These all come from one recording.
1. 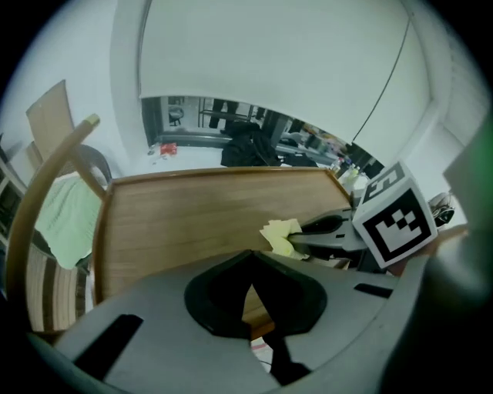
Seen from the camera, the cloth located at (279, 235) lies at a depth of 18.0 cm.
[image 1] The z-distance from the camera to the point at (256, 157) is 74.6 cm.
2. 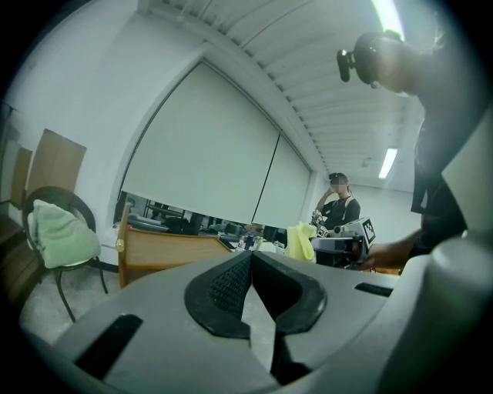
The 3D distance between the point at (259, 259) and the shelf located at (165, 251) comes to 62.3 cm.
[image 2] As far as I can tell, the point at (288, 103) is 166.0 cm from the camera.
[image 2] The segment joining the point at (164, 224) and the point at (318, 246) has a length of 166.1 cm.
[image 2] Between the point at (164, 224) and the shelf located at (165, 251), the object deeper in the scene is the point at (164, 224).
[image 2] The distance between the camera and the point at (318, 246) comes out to 20.4 cm.
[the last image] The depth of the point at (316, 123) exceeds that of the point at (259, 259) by 178.0 cm.
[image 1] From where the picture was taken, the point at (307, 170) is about 35.3 cm away.
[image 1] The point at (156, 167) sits 56.4 cm from the camera.
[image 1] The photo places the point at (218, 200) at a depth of 21.1 cm.
